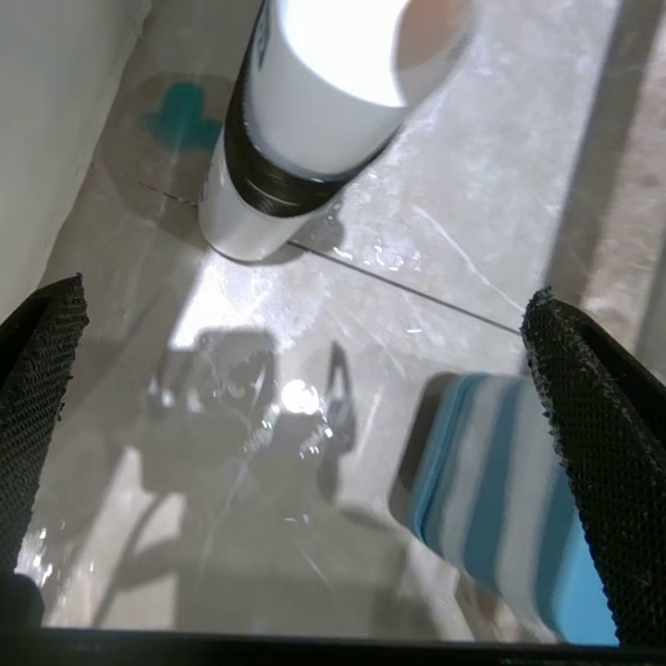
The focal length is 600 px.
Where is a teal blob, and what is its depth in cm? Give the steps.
Location: (186, 132)
Endpoints: (164, 146), (203, 105)
Size in pixels = sqrt((203 - 164)^2 + (146 - 105)^2) = 57 px
True size: about 3.7 cm
Distance from the camera = focal length * true size / size in pixels = 600 * 3.7 / 57 = 38.9 cm
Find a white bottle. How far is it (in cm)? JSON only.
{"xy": [350, 58], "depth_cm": 14.5}
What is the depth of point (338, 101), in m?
0.15
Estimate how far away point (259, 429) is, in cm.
37.7
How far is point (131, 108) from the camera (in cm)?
37.5
